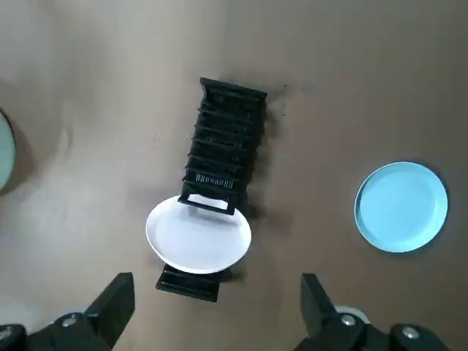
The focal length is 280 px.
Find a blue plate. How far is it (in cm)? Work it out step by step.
Position in the image: (402, 201)
Edge pixels: (355, 206), (447, 206)
Apparent span = 447 - 355 = 92 px
Real span ≈ 18.2 cm
Distance = focal length · real span / apparent span = 280 · 18.2 / 92 = 55.4 cm
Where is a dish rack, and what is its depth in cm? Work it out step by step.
Position in the image: (228, 131)
Edge pixels: (192, 142), (255, 153)
Apparent span = √((255 - 192)² + (153 - 142)²) = 64 px
Real span ≈ 12.6 cm
Distance = focal length · real span / apparent span = 280 · 12.6 / 64 = 55.1 cm
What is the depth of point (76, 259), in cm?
61.1
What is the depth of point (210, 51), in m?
0.555
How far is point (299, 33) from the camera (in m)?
0.546
